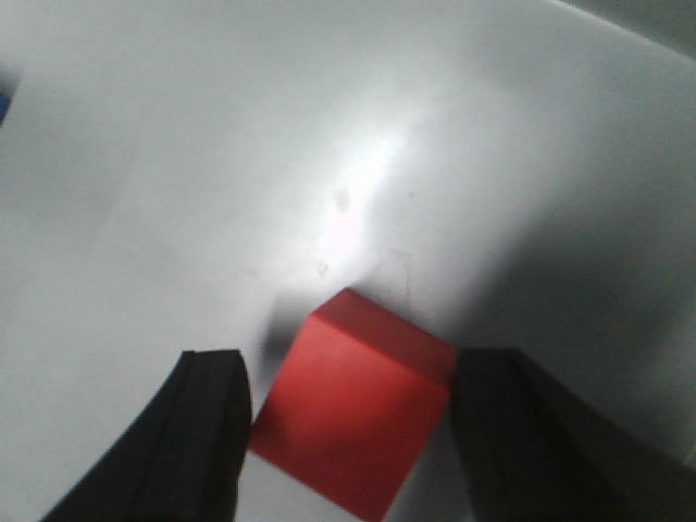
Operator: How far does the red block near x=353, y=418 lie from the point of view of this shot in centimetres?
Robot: 11.1
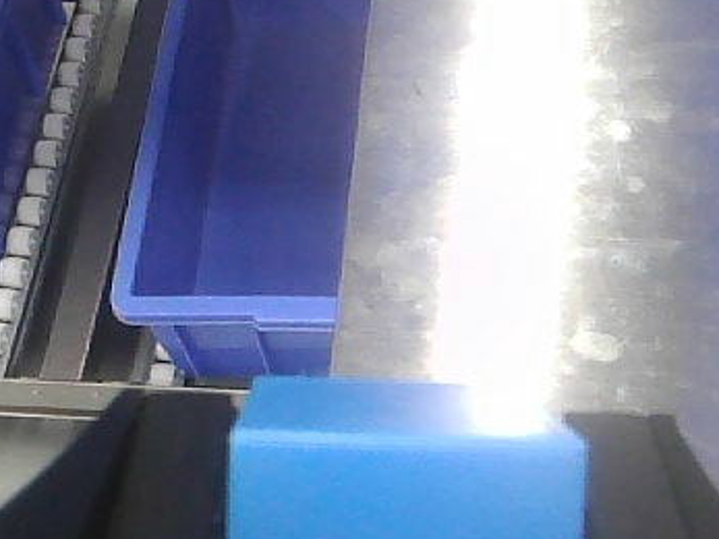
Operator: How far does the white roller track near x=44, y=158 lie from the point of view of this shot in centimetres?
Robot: 108.4
